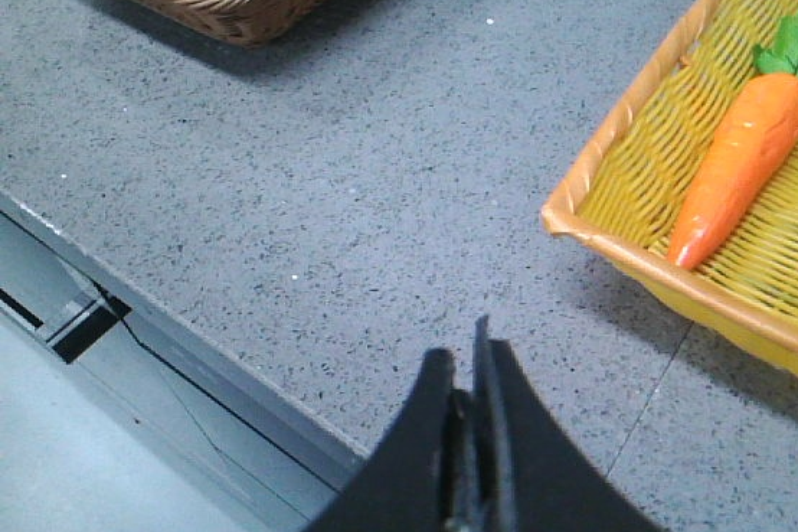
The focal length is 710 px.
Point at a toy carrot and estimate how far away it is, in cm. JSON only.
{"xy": [759, 129], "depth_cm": 36.1}
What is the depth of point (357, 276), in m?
0.362
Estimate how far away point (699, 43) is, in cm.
39.0
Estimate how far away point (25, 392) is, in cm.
118.9
